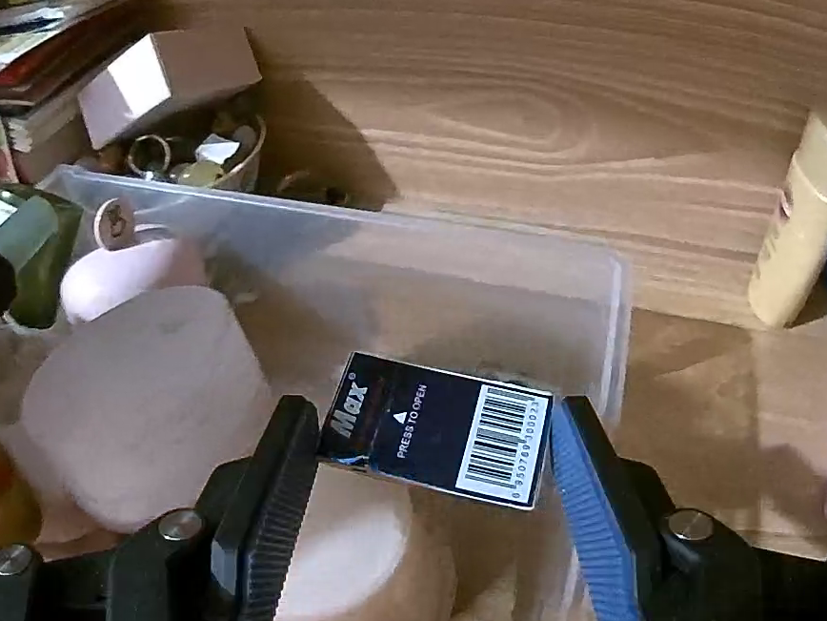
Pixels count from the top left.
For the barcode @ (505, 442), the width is 15 mm.
